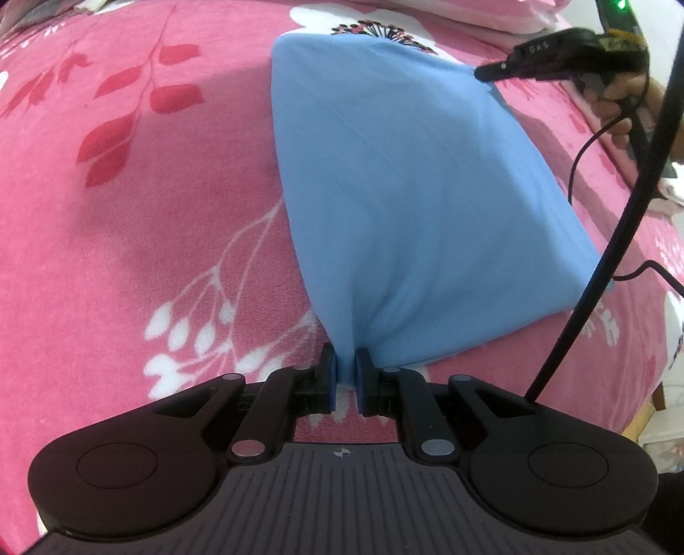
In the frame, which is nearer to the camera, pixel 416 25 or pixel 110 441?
pixel 110 441

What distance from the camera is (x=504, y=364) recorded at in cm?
16.1

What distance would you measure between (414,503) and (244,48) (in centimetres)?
30.3

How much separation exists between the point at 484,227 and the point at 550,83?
0.447m

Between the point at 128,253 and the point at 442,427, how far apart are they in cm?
15.4

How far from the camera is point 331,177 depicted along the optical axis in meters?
0.162

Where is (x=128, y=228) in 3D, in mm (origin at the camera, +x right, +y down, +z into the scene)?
(-112, -28, 136)

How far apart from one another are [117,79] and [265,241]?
201 millimetres

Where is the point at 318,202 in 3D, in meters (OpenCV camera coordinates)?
(-0.013, -0.041, 0.157)

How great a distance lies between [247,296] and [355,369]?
59 millimetres

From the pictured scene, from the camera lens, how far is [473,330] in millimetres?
154

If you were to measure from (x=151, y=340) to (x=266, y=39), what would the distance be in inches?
10.40

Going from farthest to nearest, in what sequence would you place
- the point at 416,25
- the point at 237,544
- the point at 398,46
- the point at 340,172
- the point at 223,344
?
the point at 416,25, the point at 398,46, the point at 340,172, the point at 223,344, the point at 237,544

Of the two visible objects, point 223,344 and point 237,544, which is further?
point 223,344

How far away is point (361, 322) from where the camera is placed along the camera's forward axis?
0.465 ft

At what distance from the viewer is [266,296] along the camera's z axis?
5.66 inches

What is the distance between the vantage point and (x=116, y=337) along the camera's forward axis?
0.389 feet

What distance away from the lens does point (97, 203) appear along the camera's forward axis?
0.135 metres

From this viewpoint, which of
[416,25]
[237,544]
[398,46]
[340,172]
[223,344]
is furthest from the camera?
[416,25]

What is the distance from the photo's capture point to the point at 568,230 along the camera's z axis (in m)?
0.202

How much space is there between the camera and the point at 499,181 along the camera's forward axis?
0.195 m

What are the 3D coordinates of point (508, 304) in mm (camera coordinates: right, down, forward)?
(96, 13, 167)

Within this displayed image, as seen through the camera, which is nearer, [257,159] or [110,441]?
[110,441]
